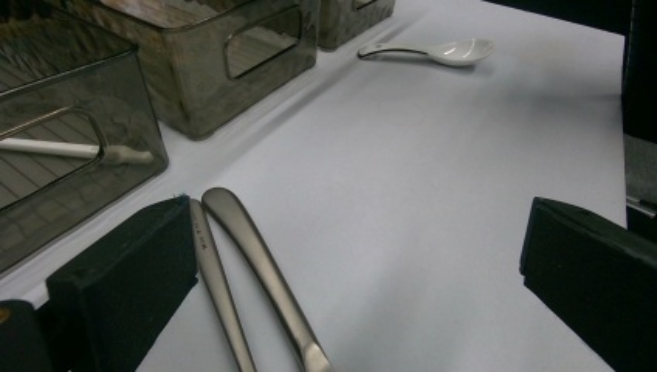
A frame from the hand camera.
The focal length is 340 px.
(1) Would you say the spot at x=377, y=334 is behind the white ceramic spoon at pixel x=445, y=51, depth-wise, from the camera's view? Answer yes or no.
Solution: No
(2) Along the viewing direction, how far away is the bin wall at pixel x=132, y=115? Tell me briefly.
Solution: The bin wall at pixel x=132, y=115 lies at roughly 17.4 cm from the camera.
(3) how much behind the spot at x=614, y=149 is the spot at x=572, y=64
Tell me briefly.
Solution: The extra depth of the spot at x=572, y=64 over the spot at x=614, y=149 is 9.8 cm.
(4) Quick one: depth of the spot at x=544, y=292? Tell me briefly.
Solution: The distance between the lens and the spot at x=544, y=292 is 7.4 cm.
